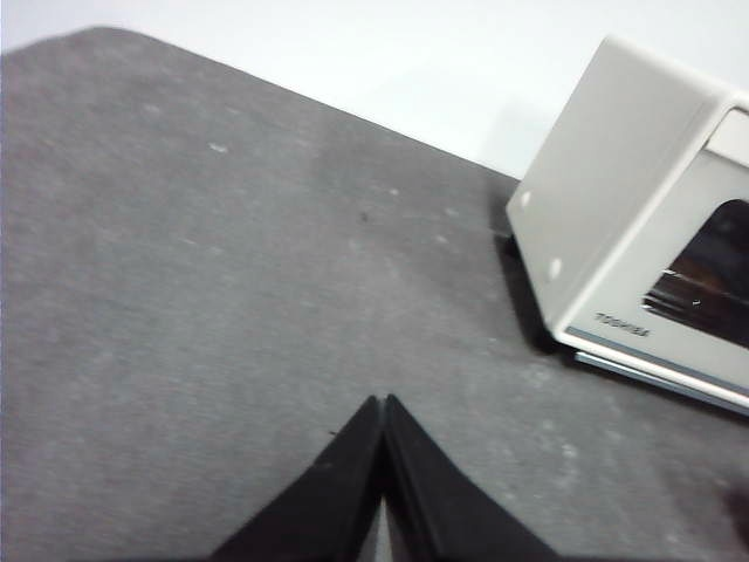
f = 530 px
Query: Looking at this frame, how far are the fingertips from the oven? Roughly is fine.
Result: The distance separating the oven from the fingertips is 0.26 m.
